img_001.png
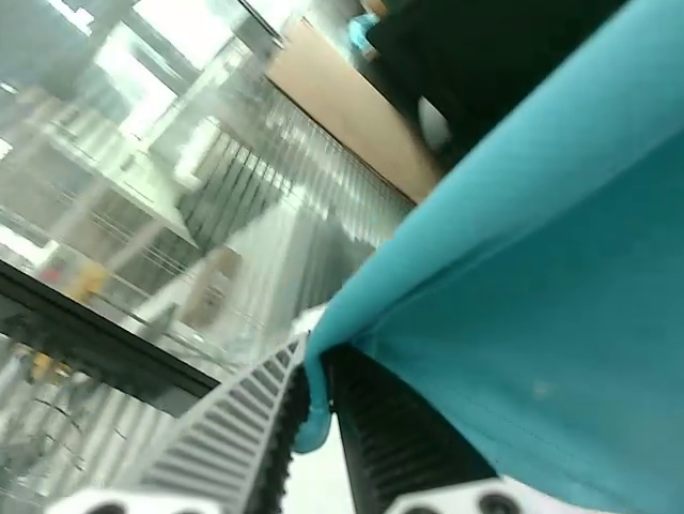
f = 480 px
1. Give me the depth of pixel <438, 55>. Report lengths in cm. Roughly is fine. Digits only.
76
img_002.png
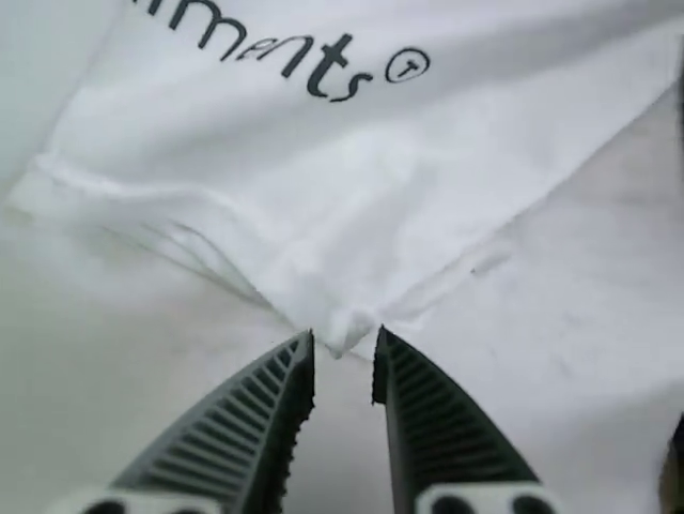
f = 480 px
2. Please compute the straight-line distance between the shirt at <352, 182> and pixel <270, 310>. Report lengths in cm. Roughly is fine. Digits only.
6
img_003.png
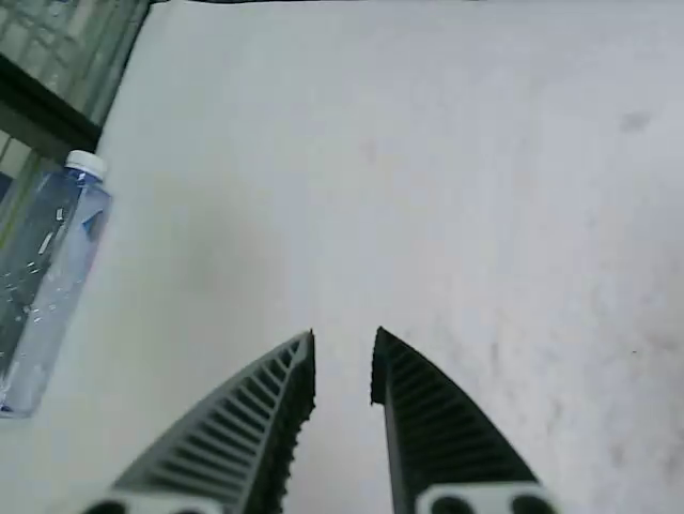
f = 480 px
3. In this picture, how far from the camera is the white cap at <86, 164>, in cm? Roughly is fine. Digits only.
44
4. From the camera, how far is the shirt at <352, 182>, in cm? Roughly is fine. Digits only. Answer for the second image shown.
16
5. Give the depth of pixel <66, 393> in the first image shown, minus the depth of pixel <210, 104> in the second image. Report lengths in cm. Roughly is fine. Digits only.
43
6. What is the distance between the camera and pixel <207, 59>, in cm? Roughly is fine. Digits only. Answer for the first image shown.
107
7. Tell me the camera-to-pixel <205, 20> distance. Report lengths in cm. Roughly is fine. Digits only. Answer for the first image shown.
111
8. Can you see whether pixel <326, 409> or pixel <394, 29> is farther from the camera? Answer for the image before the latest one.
pixel <326, 409>
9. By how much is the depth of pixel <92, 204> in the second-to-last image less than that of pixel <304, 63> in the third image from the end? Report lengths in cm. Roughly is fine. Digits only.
108
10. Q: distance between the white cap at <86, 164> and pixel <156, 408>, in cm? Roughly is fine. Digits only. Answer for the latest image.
23
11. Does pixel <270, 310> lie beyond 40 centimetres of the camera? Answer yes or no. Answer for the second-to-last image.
No
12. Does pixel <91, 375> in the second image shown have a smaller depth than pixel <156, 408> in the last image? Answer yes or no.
Yes
